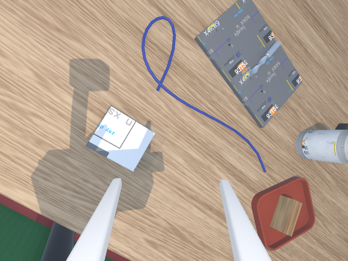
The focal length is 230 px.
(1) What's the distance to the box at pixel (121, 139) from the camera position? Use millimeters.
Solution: 326 mm, roughly.
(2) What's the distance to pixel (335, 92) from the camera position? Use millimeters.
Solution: 530 mm, roughly.
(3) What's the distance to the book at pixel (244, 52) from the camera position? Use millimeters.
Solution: 424 mm, roughly.
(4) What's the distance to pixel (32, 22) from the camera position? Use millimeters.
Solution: 311 mm, roughly.
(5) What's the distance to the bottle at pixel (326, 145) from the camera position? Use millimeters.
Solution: 420 mm, roughly.
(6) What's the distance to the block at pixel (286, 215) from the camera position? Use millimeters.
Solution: 432 mm, roughly.
